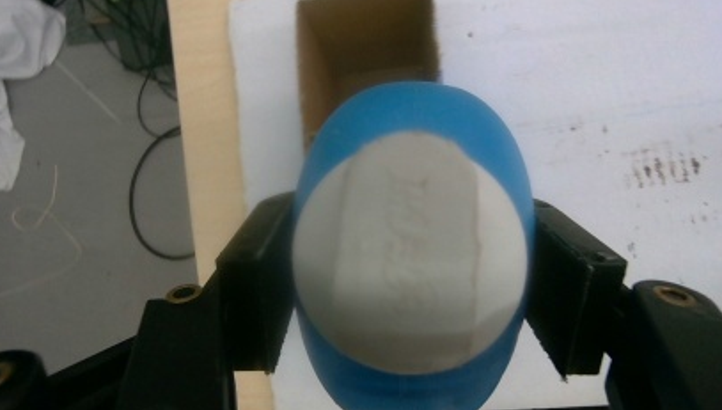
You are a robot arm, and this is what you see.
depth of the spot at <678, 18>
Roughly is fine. Roughly 392 millimeters from the viewpoint.
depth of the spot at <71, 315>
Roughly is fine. Roughly 1302 millimeters from the viewpoint.
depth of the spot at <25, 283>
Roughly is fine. Roughly 1327 millimeters from the viewpoint.
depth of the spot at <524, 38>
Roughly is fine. Roughly 414 millimeters from the viewpoint.
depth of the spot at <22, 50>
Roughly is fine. Roughly 1285 millimeters from the viewpoint.
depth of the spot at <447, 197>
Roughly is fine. Roughly 71 millimeters from the viewpoint.
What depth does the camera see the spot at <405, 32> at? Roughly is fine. I'd say 345 millimeters.
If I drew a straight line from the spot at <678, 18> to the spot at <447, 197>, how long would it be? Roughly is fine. It comes to 486 millimeters.
